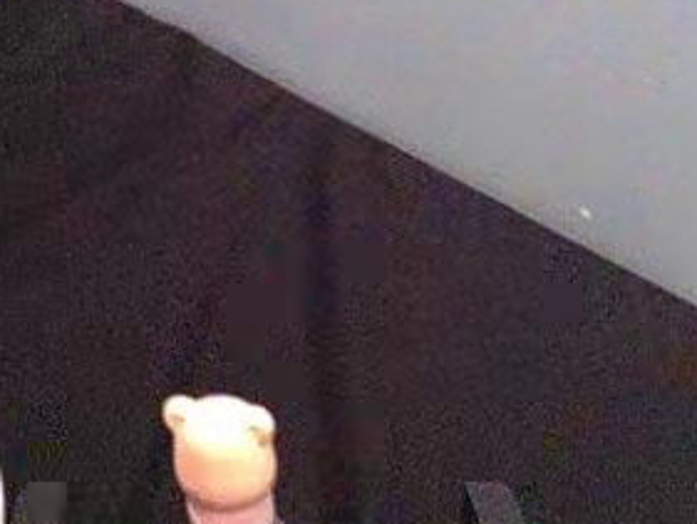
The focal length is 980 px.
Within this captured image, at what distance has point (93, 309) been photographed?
408 millimetres

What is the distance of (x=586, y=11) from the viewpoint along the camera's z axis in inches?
16.51

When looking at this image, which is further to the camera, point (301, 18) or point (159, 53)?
point (159, 53)

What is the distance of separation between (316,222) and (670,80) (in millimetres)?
164

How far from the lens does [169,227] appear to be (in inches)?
17.69

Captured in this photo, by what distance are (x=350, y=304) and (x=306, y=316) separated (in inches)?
0.85

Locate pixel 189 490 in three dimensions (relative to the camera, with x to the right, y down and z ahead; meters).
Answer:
(-0.030, 0.042, 0.181)

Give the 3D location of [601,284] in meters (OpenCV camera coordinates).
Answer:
(0.111, 0.009, 0.454)

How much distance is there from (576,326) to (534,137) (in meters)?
0.093

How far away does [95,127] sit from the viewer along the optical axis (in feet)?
1.633

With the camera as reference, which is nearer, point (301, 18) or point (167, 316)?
point (167, 316)

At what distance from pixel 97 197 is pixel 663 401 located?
0.264 m

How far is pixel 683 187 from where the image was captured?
0.437m

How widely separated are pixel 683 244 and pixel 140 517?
26.4 cm

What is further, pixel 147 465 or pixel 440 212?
pixel 440 212

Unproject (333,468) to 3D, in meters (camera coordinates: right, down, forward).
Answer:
(-0.006, 0.076, 0.368)

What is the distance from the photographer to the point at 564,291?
44.9cm

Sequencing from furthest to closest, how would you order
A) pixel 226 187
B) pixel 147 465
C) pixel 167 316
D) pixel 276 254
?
pixel 226 187
pixel 276 254
pixel 167 316
pixel 147 465

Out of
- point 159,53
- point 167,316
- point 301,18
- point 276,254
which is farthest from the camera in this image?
point 159,53

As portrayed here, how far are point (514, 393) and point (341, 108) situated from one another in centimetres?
20.1

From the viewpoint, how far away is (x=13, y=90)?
0.515m

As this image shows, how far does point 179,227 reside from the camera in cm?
45.0

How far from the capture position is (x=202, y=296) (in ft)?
1.380
